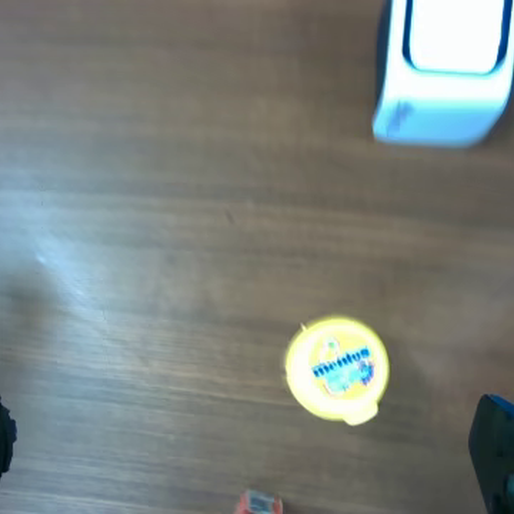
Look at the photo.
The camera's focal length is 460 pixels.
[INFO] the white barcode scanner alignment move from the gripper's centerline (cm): 14.7 to the right, 6.9 up
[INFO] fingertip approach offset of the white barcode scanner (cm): 29.2
